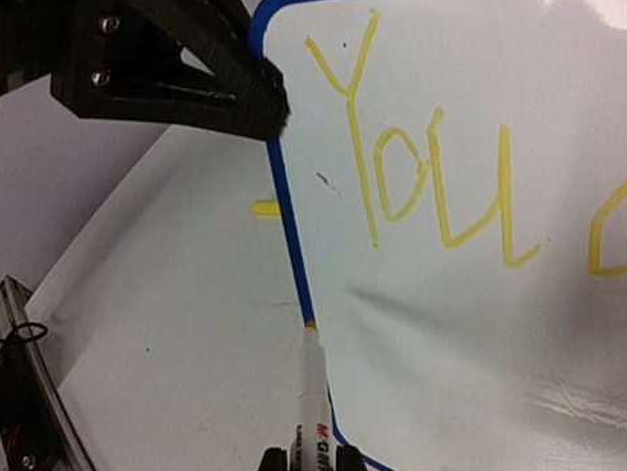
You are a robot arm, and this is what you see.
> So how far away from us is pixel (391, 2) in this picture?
around 0.098 m
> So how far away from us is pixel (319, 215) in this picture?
around 0.149 m
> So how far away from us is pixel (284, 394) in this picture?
around 0.280 m
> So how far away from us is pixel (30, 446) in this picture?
around 0.328 m
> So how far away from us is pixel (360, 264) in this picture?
around 0.147 m
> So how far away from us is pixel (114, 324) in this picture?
around 0.396 m
